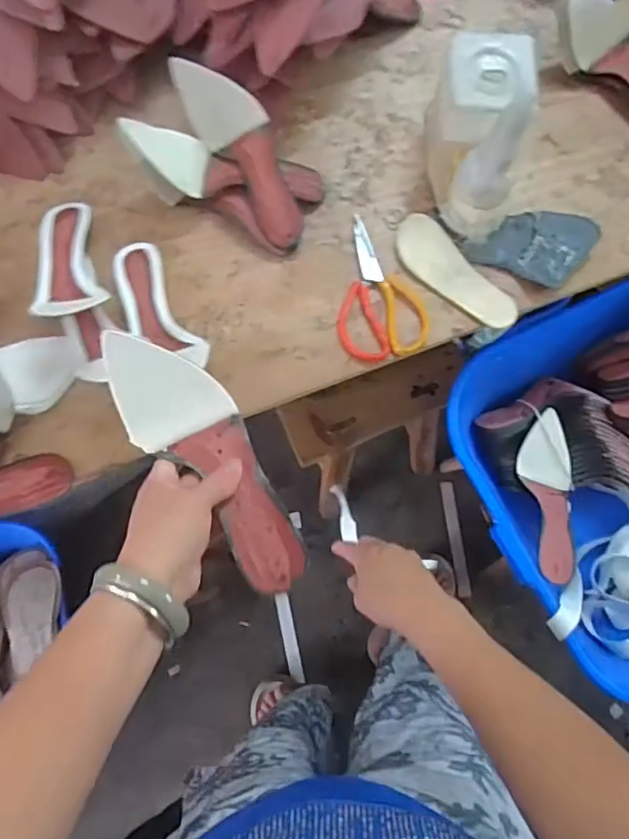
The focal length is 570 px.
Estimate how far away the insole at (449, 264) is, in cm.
72.2
